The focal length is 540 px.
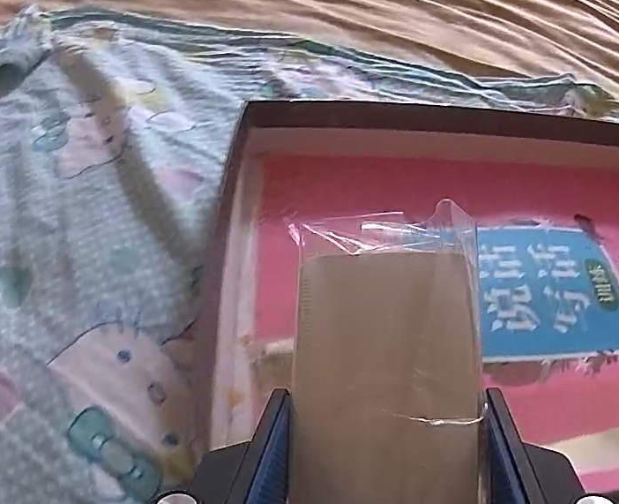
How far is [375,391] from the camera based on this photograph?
0.109 meters

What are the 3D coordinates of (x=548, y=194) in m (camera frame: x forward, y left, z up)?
(0.306, -0.144, 0.036)

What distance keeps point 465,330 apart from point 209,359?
113 mm

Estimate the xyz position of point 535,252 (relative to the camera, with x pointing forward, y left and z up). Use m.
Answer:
(0.269, -0.118, 0.000)

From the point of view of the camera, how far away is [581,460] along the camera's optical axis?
192 millimetres

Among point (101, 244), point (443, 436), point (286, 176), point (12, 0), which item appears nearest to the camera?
point (443, 436)

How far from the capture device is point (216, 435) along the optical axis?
0.185 metres

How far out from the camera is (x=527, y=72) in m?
0.423

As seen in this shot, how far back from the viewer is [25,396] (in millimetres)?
210

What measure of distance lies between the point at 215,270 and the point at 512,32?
42.0 centimetres

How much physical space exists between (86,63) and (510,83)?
0.341 meters

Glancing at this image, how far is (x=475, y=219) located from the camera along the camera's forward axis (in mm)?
289

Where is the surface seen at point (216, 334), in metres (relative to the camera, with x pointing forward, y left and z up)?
(0.210, 0.037, -0.032)

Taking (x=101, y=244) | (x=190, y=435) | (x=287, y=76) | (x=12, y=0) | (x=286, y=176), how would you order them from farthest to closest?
(x=12, y=0), (x=287, y=76), (x=286, y=176), (x=101, y=244), (x=190, y=435)

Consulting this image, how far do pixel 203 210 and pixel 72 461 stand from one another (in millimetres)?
146

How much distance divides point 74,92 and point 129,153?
12.2 centimetres

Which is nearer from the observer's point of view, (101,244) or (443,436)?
(443,436)

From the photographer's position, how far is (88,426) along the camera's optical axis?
20.1 cm

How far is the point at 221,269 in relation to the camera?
0.232 metres

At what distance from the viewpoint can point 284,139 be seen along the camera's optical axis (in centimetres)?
31.3

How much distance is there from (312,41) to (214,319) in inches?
11.56

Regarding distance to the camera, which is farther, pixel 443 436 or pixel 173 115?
pixel 173 115

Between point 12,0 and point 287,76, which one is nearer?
point 287,76
